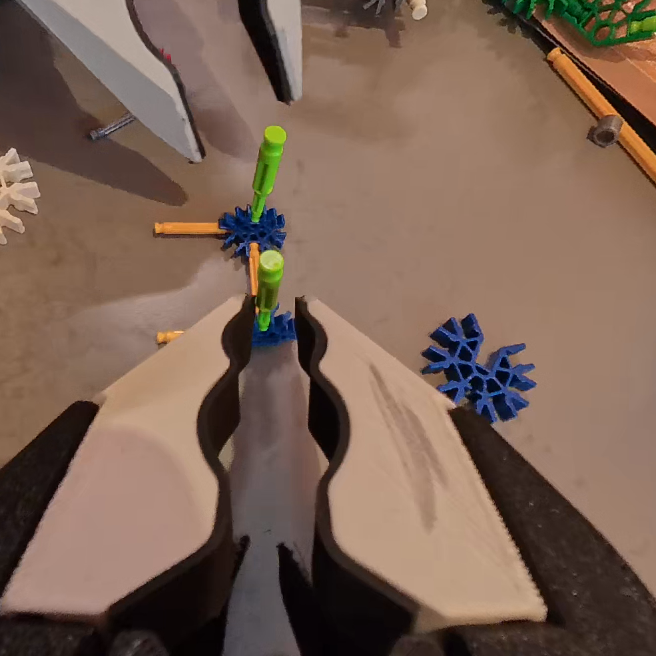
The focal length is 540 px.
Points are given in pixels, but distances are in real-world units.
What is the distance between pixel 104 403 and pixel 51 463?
0.016 m

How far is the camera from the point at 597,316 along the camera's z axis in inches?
8.30

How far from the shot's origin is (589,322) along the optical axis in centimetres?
20.9

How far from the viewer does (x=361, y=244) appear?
0.640 ft

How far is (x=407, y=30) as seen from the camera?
246mm

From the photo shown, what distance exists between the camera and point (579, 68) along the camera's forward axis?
25.8 centimetres

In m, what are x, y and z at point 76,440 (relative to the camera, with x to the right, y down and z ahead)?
(-0.041, 0.019, 0.083)

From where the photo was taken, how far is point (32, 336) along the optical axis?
15.0cm

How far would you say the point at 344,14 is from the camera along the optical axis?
0.787 feet

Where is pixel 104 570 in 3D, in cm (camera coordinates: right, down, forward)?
(-2.8, 3.1, 6.3)

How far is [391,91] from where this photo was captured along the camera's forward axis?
0.752 ft

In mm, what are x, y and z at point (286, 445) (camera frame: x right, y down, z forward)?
(-14, 36, 158)

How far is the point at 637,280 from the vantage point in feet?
0.734
